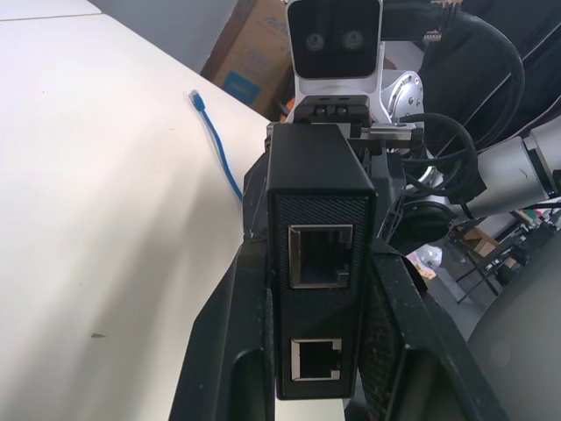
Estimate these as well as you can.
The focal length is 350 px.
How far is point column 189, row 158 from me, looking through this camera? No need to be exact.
15 inches
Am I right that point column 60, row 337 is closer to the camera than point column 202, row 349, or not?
No
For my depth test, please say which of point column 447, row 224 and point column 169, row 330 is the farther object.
Point column 447, row 224
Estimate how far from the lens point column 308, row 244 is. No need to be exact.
3 inches
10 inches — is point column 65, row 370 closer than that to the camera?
Yes
